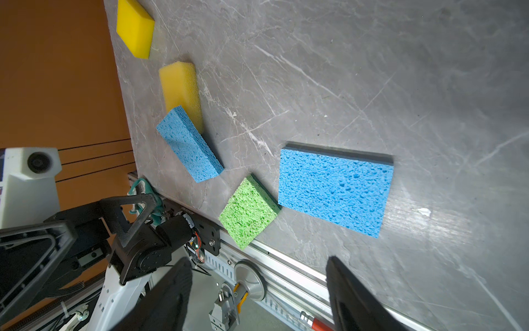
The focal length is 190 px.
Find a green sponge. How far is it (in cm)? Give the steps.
Pixel: (250, 210)
Opposite edges: (231, 196), (263, 229)
Apparent size = sqrt((263 - 231)^2 + (229 - 196)^2) = 46 px
Actual size ≈ 7.0 cm
Distance = focal length * actual size / apparent size = 190 * 7.0 / 46 = 28.9 cm
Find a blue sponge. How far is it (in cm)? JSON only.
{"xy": [175, 128], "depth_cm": 30.1}
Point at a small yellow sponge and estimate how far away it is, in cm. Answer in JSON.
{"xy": [134, 29], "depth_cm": 34.0}
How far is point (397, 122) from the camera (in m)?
0.173
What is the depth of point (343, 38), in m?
0.182
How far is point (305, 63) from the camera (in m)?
0.208
